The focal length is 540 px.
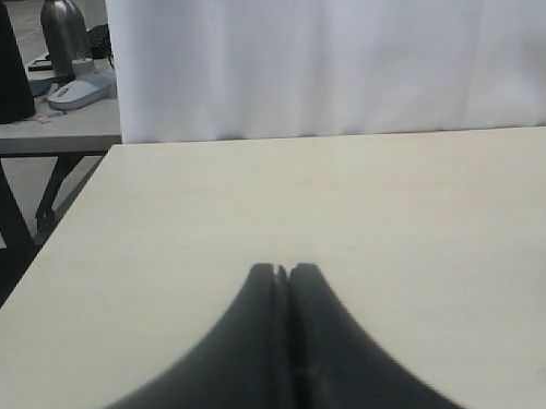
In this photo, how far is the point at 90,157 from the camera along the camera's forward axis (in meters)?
0.821

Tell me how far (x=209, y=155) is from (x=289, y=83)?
131 mm

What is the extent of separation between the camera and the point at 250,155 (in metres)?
0.644

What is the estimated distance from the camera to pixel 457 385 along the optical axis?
338mm

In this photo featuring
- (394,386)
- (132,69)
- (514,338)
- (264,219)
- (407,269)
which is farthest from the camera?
(132,69)

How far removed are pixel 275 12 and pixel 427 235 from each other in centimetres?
30.1

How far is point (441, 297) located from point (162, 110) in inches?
16.09

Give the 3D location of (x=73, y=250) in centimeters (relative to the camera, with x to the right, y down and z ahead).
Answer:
(-17.8, 4.1, 49.3)

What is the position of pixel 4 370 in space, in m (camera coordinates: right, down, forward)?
(-0.180, 0.111, 0.377)

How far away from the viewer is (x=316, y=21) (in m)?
0.600

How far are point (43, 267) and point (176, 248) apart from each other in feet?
0.366

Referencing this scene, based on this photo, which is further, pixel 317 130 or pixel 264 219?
pixel 317 130

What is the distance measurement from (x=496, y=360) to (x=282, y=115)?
39.9cm

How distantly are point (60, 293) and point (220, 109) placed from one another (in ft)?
1.004

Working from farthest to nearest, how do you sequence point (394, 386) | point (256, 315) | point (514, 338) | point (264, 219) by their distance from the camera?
point (264, 219) > point (514, 338) > point (256, 315) > point (394, 386)

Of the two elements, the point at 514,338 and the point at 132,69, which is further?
the point at 132,69

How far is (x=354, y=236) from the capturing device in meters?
0.484

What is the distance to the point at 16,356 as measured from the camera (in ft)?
1.269

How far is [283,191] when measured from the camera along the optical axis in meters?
0.564

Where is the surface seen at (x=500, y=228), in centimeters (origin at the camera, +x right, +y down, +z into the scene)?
(20.6, 2.2, 48.2)

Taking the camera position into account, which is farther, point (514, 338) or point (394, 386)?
point (514, 338)

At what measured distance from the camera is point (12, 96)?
0.770 m

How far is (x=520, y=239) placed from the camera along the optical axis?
0.466 metres
